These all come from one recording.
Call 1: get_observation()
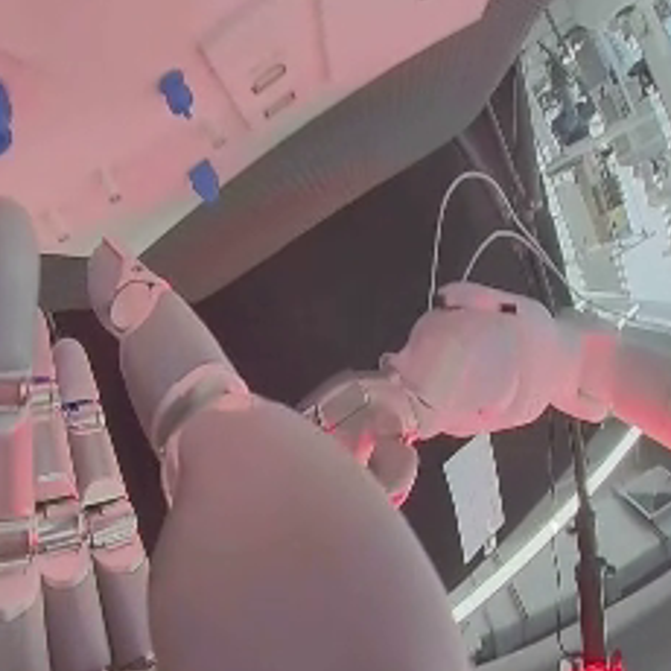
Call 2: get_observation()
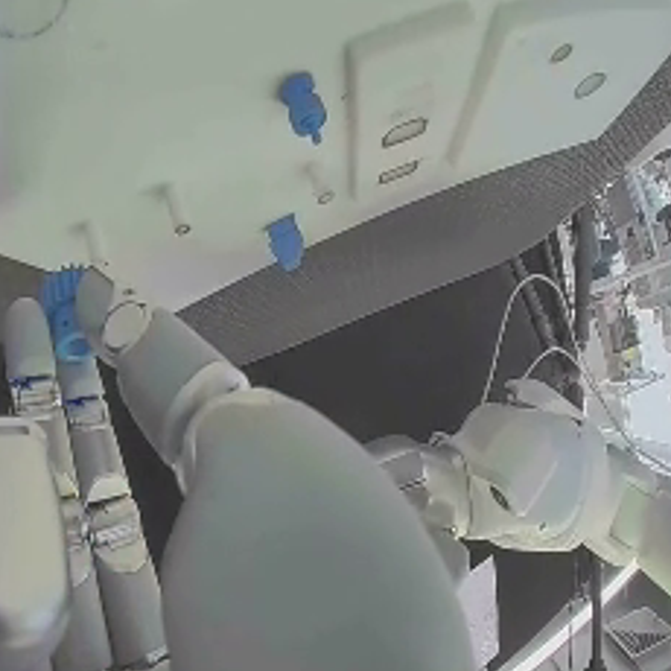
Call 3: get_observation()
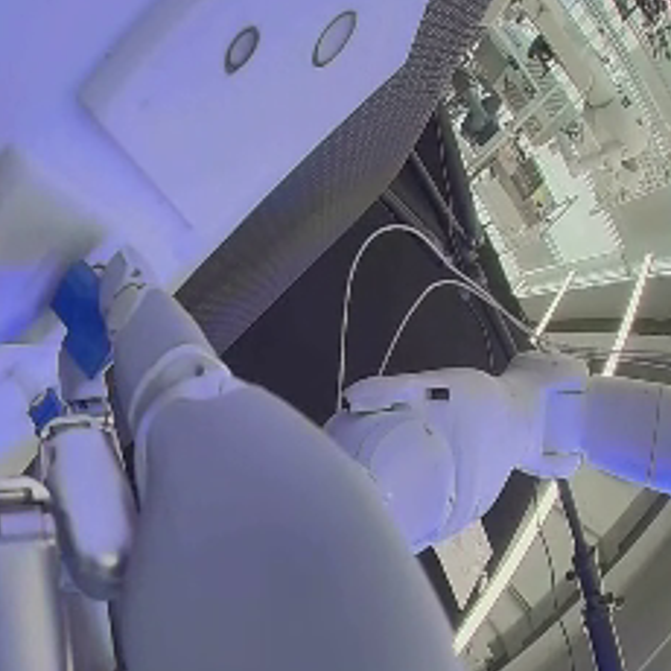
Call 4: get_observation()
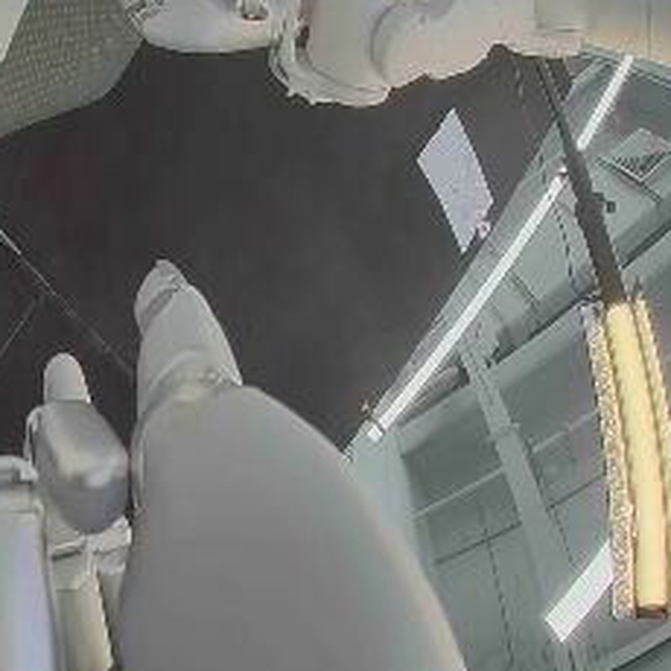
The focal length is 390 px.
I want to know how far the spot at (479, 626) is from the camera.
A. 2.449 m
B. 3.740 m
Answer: A.
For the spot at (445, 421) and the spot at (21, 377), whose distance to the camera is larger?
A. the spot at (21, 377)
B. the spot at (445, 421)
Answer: B.
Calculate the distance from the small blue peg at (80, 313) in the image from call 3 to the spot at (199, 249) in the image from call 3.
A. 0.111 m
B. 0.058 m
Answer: A.
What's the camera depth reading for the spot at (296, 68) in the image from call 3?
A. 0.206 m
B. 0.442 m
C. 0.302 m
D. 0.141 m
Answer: D.
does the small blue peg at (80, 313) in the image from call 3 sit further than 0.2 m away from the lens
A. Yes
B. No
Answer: B.
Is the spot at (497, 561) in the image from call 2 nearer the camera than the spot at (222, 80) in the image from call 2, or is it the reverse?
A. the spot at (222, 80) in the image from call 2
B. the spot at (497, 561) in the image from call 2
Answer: A.
